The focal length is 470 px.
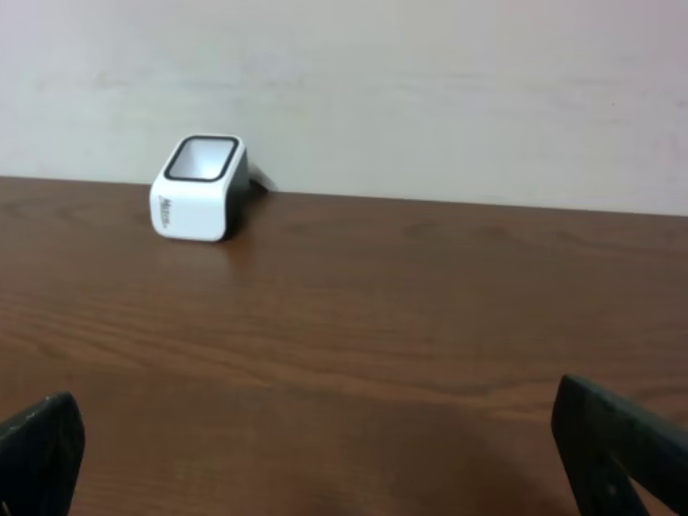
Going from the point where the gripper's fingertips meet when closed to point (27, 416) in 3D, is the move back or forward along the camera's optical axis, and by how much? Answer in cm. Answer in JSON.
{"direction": "back", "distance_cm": 2.0}

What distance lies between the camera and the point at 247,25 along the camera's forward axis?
536mm

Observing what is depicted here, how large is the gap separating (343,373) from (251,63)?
15.77 inches

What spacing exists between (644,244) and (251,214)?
1.494 ft

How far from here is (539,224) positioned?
578 millimetres

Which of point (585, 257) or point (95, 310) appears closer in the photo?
point (95, 310)

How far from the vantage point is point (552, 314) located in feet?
1.38

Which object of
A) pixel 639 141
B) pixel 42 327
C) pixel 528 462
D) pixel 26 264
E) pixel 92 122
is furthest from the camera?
pixel 92 122

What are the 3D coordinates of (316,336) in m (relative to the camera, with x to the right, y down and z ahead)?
(-0.024, 0.065, 0.387)

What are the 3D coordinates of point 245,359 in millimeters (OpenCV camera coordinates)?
(-77, 79, 360)

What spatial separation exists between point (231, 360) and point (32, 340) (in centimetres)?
17.4

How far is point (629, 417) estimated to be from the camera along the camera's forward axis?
0.08 meters

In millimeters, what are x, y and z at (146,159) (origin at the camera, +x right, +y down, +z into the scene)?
(-282, -141, 644)

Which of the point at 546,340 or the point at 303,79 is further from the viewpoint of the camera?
the point at 303,79

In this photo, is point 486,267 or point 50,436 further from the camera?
point 486,267

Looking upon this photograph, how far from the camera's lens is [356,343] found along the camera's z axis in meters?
0.38

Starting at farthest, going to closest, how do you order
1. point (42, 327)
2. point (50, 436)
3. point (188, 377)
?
1. point (42, 327)
2. point (188, 377)
3. point (50, 436)

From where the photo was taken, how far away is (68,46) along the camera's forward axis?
57.9 cm

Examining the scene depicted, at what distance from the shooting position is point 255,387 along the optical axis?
334 millimetres

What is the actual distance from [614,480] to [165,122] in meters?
0.65

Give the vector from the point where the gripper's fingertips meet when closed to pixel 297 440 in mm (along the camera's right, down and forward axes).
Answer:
(-23, 83, 202)

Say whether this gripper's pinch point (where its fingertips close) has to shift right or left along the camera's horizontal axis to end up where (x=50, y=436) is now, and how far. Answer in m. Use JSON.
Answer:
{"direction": "left", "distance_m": 0.044}

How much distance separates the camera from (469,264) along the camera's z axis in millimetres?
493

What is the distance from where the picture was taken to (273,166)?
2.049ft

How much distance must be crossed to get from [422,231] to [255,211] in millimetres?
210

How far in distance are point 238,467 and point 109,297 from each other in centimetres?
23.4

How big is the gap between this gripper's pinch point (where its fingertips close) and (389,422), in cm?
23.5
